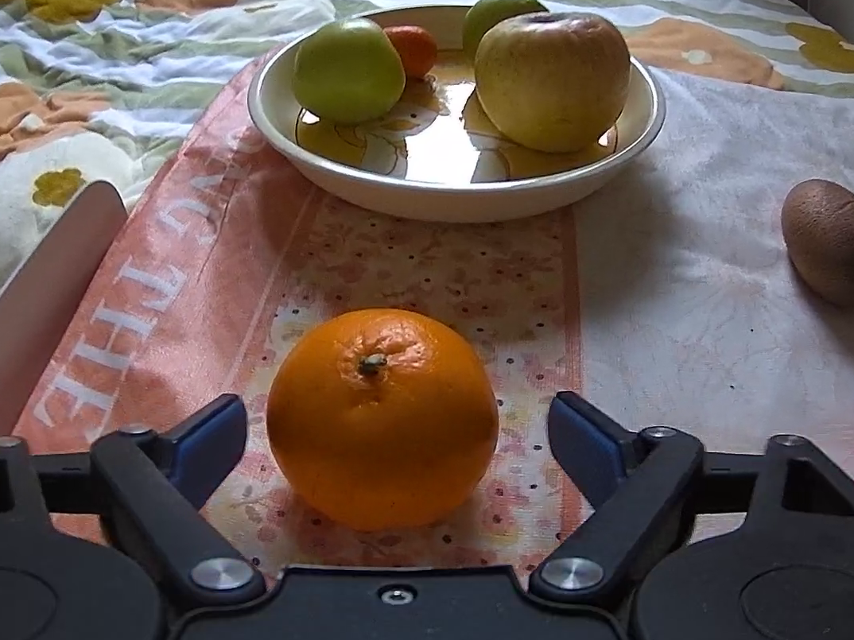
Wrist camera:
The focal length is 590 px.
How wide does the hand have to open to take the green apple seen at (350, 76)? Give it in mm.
53 mm.
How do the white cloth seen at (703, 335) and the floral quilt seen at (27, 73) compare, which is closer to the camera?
The white cloth.
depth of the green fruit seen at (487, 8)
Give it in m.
0.30 m.
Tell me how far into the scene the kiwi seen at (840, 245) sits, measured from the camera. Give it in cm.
19 cm.
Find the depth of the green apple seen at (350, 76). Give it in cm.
27 cm.
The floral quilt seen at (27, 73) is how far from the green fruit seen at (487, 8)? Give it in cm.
88 cm.
